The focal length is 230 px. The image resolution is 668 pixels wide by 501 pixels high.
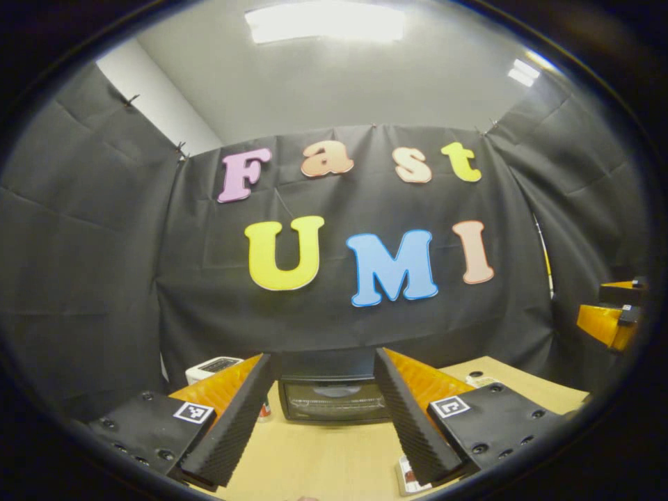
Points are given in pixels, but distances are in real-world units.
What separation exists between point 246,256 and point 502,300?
1.232 meters

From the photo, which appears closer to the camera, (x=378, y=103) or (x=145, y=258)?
(x=145, y=258)

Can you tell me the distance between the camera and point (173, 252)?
36.06 inches

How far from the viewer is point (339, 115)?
6.773ft

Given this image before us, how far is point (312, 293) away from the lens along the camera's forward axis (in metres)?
0.885

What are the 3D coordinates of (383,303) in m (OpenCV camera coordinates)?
(0.202, 0.243, 0.867)

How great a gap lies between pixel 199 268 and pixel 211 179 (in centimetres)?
56.8

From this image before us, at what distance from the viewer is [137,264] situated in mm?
725

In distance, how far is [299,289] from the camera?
0.887m

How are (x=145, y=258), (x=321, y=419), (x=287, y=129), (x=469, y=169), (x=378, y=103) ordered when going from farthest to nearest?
1. (x=287, y=129)
2. (x=378, y=103)
3. (x=469, y=169)
4. (x=145, y=258)
5. (x=321, y=419)

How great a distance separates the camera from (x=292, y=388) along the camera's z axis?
1.549 feet

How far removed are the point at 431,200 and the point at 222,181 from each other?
42.35 inches

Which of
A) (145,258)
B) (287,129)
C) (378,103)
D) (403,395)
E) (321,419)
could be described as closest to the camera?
(403,395)

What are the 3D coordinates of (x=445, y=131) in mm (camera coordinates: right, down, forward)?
(724, -850, 1092)

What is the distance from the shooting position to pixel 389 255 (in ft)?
3.004

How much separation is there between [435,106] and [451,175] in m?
1.572

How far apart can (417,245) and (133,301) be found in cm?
129.2

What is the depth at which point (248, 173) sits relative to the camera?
104.9cm

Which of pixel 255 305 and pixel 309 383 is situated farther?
pixel 255 305

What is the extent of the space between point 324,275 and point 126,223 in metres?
0.984

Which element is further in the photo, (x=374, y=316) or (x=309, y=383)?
(x=374, y=316)

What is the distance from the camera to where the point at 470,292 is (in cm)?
84.7

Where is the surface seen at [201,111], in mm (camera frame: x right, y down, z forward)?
(-1502, -1895, 1779)
